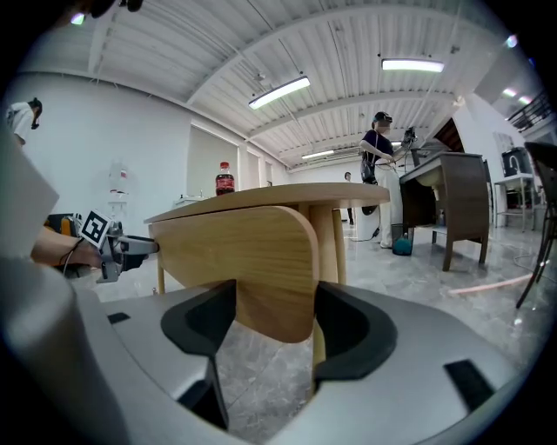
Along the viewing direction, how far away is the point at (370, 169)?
about 126 centimeters
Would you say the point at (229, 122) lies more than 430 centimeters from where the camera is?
nope
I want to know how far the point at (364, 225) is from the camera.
about 165 centimeters
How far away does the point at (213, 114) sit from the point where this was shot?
about 235 centimeters
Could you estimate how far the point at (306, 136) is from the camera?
about 371 centimeters
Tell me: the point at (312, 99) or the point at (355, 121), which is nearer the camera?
the point at (312, 99)
